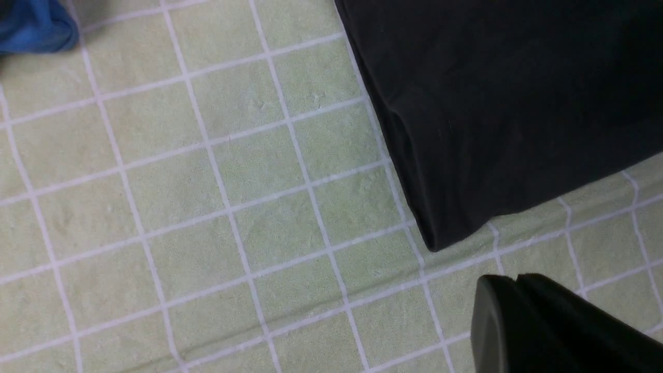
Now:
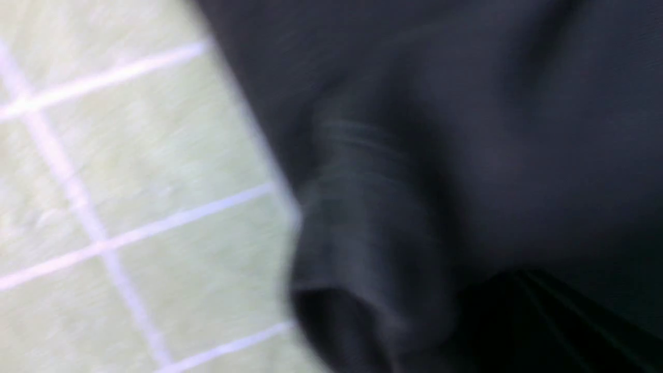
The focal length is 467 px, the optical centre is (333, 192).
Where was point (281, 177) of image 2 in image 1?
[368, 91]
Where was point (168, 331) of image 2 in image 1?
[312, 163]
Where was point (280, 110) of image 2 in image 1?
[370, 60]
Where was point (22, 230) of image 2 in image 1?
[256, 109]
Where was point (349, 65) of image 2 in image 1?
[399, 42]
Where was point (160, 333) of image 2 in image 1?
[309, 164]
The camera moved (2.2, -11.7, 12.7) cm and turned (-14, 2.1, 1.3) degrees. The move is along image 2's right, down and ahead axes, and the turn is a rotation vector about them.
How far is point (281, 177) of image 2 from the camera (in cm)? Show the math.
Match in image 1: (368, 91)
Lens distortion: small
Without the rotation = (368, 91) rotated by (14, -2.1, -1.3) degrees = (349, -38)
Shift in y = -38 - 177 = -215 px
Pixels from centre = -38 - 192 = -230 px
Depth = (focal length * move down - pixels from centre * move ahead) / shift = (467 * (-11.7) - (-230) * 12.7) / (-215) = (-5463.9 - (-2921)) / (-215) = -2542.9 / (-215) = 11.8 cm
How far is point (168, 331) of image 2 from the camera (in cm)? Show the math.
Match in image 1: (312, 163)
Lens distortion: small
Without the rotation = (312, 163) rotated by (14, -2.1, -1.3) degrees = (291, 45)
Shift in y = 45 - 331 = -286 px
Pixels from centre = 45 - 192 = -147 px
Depth = (focal length * move down - pixels from centre * move ahead) / shift = (467 * (-11.7) - (-147) * 12.7) / (-286) = (-5463.9 - (-1866.9)) / (-286) = -3597 / (-286) = 12.6 cm
